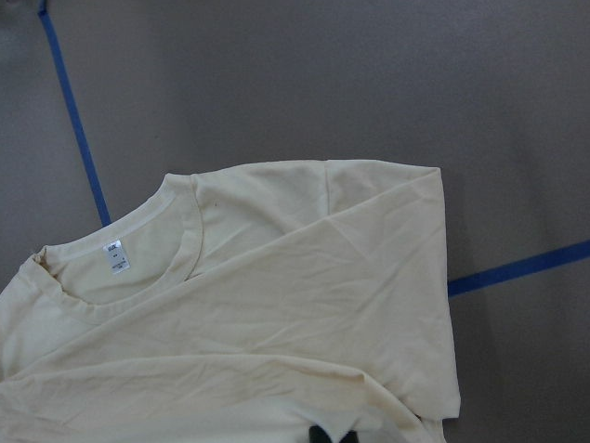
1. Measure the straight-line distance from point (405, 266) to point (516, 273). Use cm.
approximately 6.9 cm
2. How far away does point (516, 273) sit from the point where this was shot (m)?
approximately 0.275 m
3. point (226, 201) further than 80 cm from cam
no
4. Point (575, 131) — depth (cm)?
approximately 26.3 cm
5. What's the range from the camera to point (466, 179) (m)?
approximately 0.284 m
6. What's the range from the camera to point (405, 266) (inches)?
approximately 11.3 in
